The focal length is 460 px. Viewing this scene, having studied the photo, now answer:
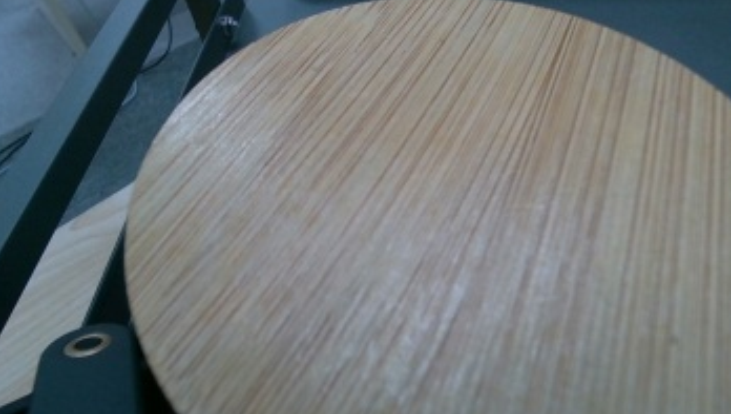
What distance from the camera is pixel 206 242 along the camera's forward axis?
7.0 centimetres

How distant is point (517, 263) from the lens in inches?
2.58

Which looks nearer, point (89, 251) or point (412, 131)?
point (412, 131)

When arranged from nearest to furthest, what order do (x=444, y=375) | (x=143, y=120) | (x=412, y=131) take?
(x=444, y=375)
(x=412, y=131)
(x=143, y=120)

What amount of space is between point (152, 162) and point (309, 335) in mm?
44

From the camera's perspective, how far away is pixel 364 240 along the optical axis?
69mm

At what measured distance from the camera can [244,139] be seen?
83mm

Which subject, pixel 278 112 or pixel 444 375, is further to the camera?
pixel 278 112

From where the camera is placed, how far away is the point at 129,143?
5.023ft

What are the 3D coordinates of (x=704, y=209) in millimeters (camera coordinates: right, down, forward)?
(53, 0, 71)

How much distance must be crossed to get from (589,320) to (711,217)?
2.9 centimetres

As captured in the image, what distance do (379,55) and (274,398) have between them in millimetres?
70

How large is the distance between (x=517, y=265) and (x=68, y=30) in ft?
7.347

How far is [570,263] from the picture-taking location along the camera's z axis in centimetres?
6.5

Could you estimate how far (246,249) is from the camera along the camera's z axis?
0.069 metres

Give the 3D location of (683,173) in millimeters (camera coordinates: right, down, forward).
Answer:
(53, -6, 75)

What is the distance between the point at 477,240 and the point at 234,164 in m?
0.043

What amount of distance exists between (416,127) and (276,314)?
0.042 meters

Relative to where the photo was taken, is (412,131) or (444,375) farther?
(412,131)

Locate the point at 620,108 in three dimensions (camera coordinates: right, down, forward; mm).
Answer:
(48, -18, 85)

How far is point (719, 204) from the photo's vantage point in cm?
7.1

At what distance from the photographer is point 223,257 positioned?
68 mm

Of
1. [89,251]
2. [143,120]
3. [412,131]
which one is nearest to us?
[412,131]
